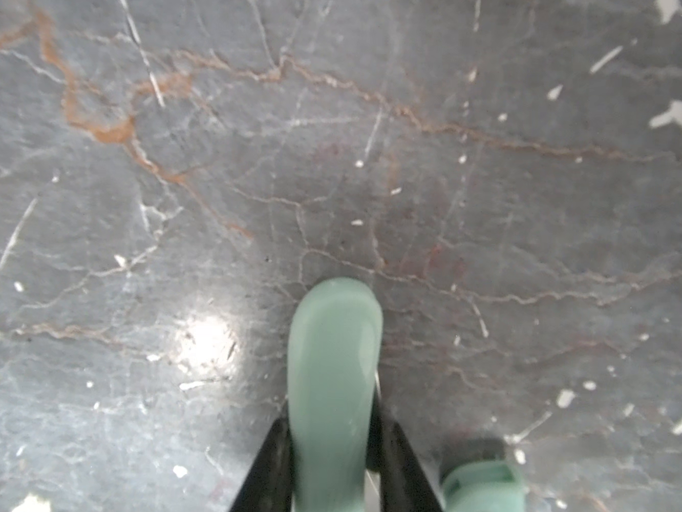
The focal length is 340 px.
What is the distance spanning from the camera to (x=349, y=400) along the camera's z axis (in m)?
0.09

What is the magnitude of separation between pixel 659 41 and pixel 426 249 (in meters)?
0.07

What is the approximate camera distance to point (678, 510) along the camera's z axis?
0.10 m

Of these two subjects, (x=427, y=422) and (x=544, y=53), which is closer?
(x=544, y=53)

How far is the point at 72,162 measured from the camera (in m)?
0.08

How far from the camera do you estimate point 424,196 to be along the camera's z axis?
82 mm

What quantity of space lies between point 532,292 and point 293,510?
8.1 centimetres

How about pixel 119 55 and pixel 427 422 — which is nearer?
pixel 119 55

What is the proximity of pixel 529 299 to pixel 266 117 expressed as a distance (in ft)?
0.25

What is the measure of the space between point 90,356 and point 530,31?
5.06 inches

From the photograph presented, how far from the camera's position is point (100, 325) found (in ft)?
0.29

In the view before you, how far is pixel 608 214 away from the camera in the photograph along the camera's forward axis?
0.276 feet

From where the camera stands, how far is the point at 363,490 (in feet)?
0.31

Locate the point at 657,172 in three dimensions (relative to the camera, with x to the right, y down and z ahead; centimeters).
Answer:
(7.6, -1.9, 8.2)

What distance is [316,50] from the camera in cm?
7.4

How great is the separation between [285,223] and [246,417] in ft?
0.17

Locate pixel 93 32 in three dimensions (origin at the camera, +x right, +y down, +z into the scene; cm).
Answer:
(-5.3, -4.5, 7.2)

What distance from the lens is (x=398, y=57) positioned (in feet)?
0.25

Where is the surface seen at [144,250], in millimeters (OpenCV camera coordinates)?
(-48, -1, 84)

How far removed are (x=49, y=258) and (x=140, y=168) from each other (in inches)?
1.23
